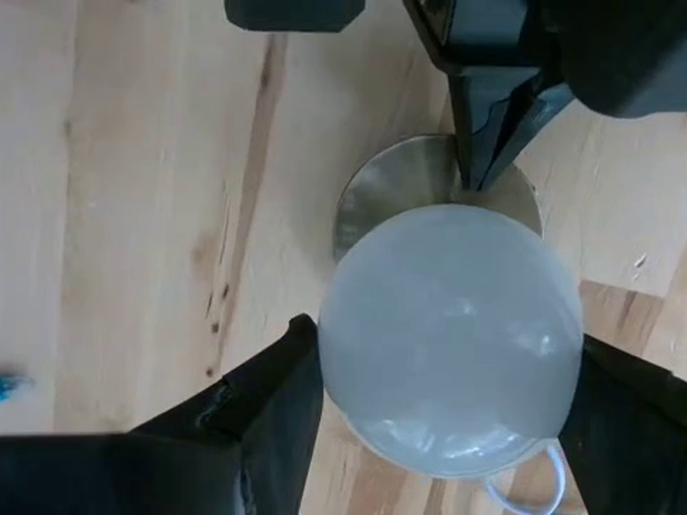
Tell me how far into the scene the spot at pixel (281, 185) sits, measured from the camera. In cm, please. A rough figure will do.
24 cm
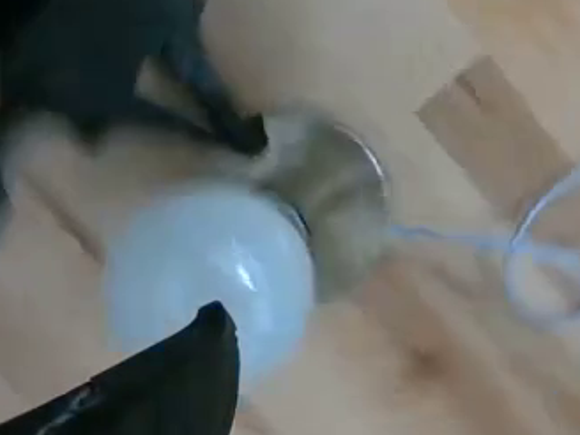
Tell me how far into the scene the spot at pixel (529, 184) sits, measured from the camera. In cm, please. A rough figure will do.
27 cm
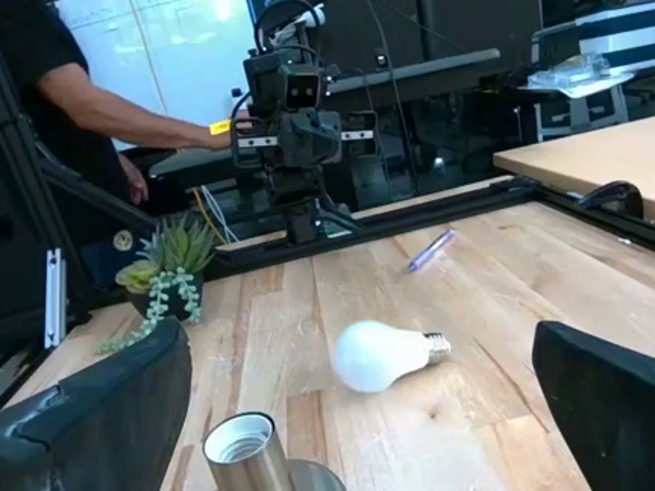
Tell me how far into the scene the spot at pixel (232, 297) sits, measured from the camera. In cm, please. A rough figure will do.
69 cm
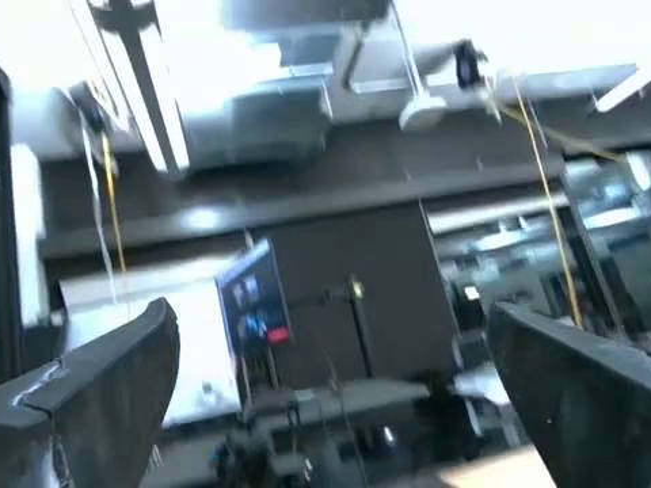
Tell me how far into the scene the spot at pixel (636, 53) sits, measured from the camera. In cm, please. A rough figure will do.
321 cm
